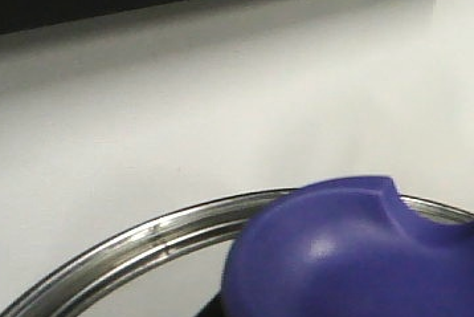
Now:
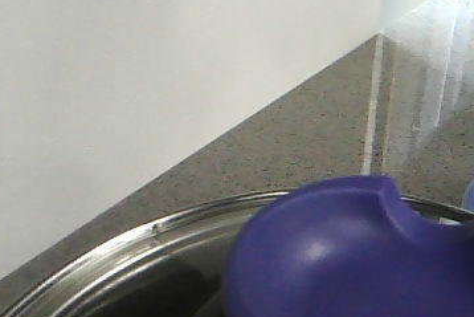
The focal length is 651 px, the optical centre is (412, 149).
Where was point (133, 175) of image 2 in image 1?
hidden
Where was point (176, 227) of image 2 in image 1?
moved
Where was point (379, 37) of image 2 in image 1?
out of view
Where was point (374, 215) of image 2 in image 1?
moved
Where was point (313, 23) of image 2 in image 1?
out of view
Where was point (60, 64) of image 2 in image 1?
[405, 164]
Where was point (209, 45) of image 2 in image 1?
out of view
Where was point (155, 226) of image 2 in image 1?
moved
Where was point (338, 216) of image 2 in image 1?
moved
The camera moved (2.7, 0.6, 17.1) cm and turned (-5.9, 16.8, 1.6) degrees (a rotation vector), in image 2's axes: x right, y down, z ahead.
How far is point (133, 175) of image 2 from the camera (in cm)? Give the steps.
Same point in image 1: hidden, so can't triangulate
Depth by eye: about 45.2 cm
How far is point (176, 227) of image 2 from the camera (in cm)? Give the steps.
Same point in image 1: it moved, so can't triangulate
Depth by eye: about 19.7 cm
